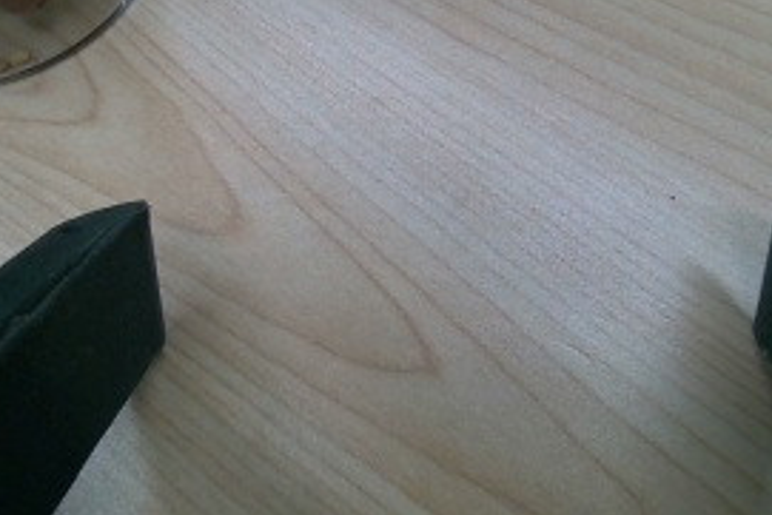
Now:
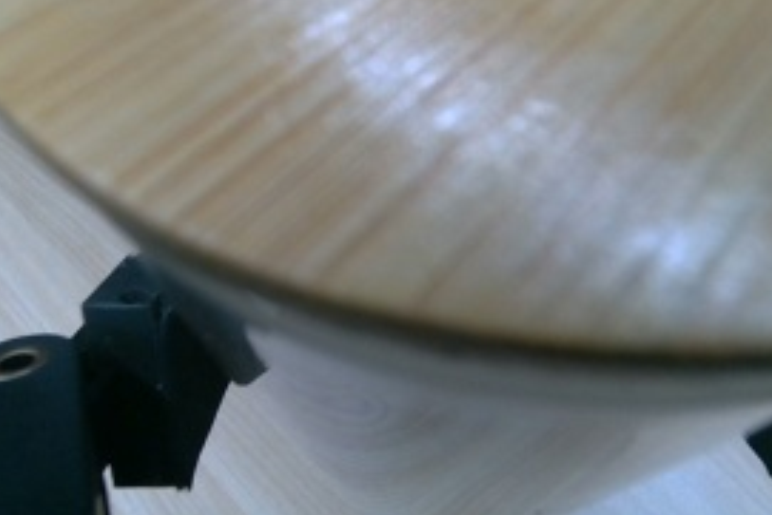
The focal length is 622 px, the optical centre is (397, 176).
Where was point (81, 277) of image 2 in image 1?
out of view
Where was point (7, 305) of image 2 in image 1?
out of view
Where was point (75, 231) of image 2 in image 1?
out of view
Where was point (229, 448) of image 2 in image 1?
out of view
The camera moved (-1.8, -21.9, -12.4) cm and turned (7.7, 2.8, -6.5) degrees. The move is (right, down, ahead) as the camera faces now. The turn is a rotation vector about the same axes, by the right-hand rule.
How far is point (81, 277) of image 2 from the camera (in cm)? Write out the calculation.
In image 1: out of view, so can't triangulate
Estimated depth ≈ 33.2 cm
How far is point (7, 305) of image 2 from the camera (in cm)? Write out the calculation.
In image 1: out of view, so can't triangulate
Estimated depth ≈ 32.0 cm
